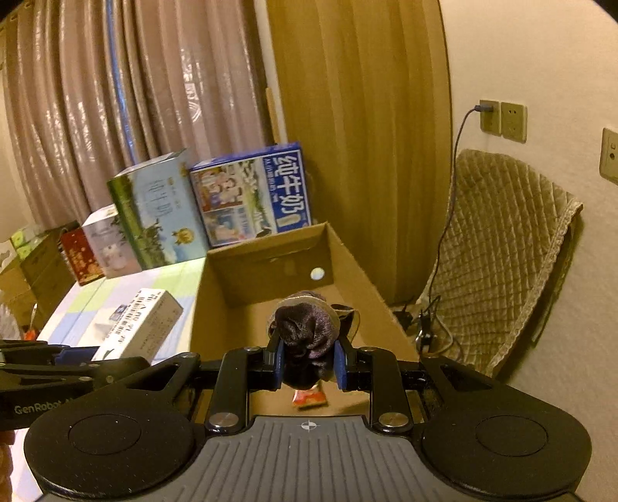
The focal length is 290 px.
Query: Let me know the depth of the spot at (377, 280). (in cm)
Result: 98.1 cm
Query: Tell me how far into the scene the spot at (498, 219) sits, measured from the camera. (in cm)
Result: 56.3 cm
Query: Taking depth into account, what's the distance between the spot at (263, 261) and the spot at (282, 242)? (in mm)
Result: 47 mm
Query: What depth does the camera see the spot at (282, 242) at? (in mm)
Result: 477 mm
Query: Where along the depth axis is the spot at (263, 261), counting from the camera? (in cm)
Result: 48.7 cm
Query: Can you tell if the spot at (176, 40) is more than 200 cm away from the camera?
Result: nope
